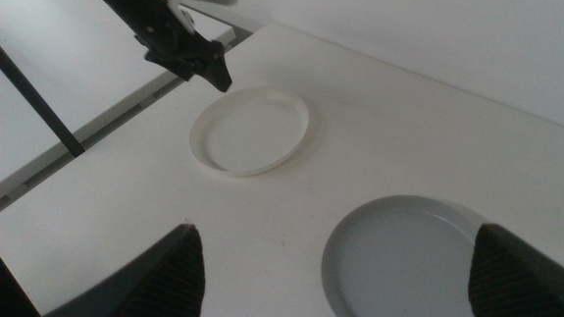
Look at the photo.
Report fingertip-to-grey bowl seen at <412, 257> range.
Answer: Approx. 16.2 inches.
